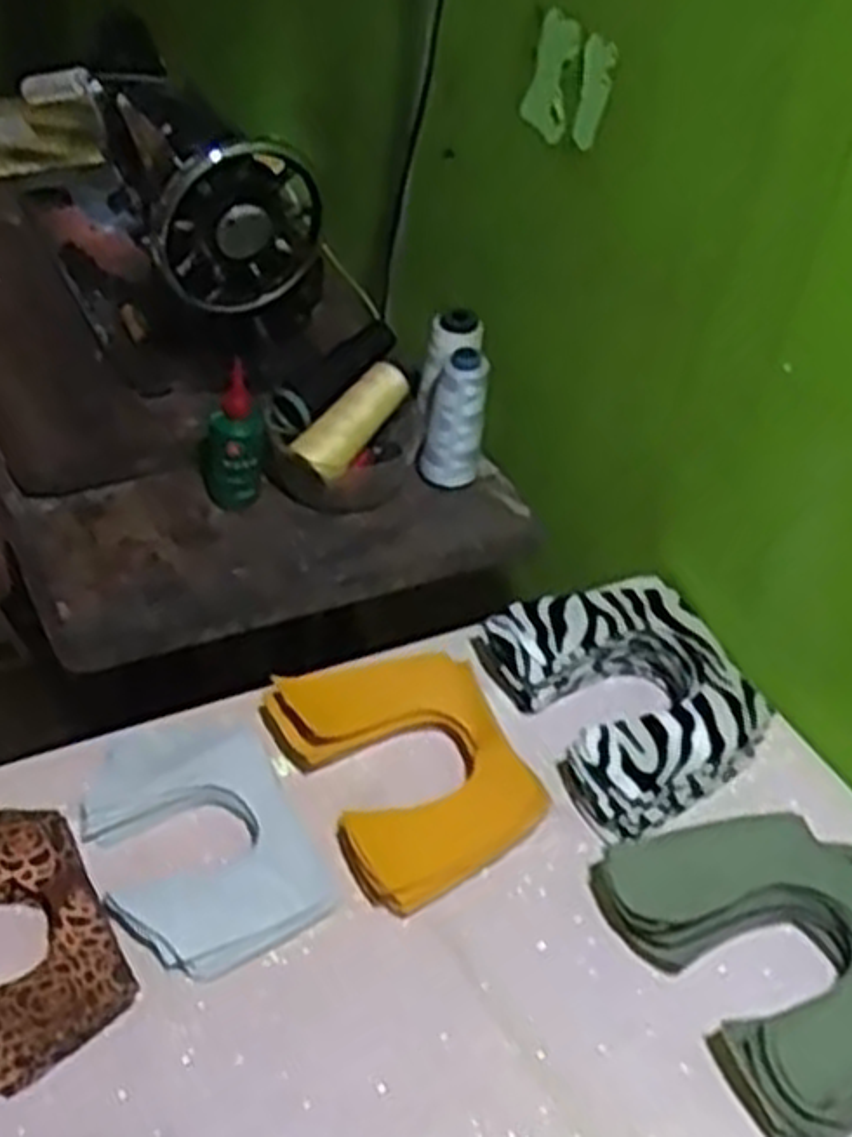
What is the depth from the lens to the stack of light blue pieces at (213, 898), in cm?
71.8
